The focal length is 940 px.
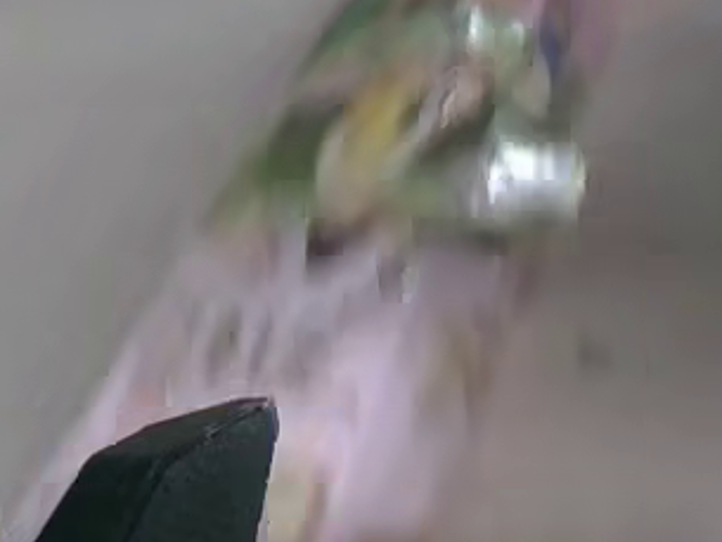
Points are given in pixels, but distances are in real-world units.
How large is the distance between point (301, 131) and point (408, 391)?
2.19 inches

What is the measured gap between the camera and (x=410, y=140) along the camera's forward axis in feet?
0.54

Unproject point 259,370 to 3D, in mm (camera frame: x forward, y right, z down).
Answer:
(147, -15, 15)

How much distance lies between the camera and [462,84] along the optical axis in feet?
0.56

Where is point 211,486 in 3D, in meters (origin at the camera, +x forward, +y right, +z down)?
(0.087, -0.014, 0.020)

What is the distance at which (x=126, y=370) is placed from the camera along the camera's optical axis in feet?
0.51

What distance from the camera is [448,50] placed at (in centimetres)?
17.5

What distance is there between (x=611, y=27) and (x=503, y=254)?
0.10m

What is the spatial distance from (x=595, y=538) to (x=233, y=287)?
3.04 inches

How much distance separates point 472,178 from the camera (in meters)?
0.16

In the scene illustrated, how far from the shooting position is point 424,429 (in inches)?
5.99

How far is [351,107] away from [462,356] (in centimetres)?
4.9

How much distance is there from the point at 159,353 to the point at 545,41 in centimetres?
9.4

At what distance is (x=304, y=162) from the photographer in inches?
6.66

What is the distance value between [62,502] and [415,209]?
0.306 feet

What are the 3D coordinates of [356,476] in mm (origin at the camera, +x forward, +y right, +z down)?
(137, -1, 31)

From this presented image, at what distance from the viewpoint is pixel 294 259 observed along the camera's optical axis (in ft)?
0.52

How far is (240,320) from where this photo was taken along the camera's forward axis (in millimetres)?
153
